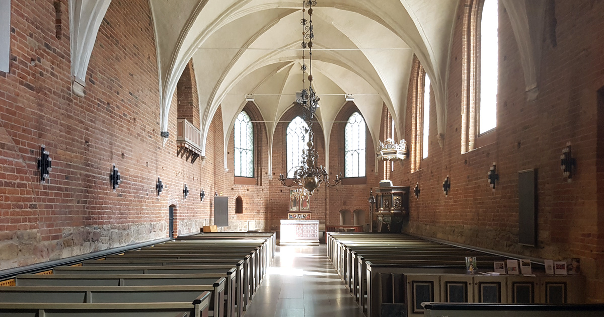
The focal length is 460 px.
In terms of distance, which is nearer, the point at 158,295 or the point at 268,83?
the point at 158,295

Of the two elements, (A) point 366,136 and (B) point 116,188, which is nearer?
(B) point 116,188

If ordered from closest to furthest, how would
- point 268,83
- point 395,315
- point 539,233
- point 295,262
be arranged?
point 395,315 < point 539,233 < point 295,262 < point 268,83

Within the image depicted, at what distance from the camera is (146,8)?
435 inches

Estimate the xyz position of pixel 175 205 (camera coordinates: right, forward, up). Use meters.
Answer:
(-3.78, 13.83, -1.40)

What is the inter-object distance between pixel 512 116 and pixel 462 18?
345 cm

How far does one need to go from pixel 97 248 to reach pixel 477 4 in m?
9.01

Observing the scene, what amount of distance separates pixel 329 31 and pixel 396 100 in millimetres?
3259

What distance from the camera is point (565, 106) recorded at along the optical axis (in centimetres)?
620

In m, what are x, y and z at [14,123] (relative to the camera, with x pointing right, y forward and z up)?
(-3.50, 5.61, 0.43)

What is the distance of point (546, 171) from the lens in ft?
21.9

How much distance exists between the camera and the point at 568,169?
6023mm

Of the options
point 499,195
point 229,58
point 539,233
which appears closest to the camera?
point 539,233

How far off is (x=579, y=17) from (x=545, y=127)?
5.16 ft

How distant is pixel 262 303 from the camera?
6.95 metres

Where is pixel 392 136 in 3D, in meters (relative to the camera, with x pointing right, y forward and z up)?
(3.61, 18.34, 0.87)

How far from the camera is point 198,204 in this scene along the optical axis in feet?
56.0

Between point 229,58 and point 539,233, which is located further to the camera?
point 229,58

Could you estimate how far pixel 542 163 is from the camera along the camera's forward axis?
22.3 ft

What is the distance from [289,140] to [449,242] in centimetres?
1458

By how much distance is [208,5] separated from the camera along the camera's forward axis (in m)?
11.6

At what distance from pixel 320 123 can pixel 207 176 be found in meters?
7.38

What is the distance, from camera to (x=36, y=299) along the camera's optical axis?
3.61 m
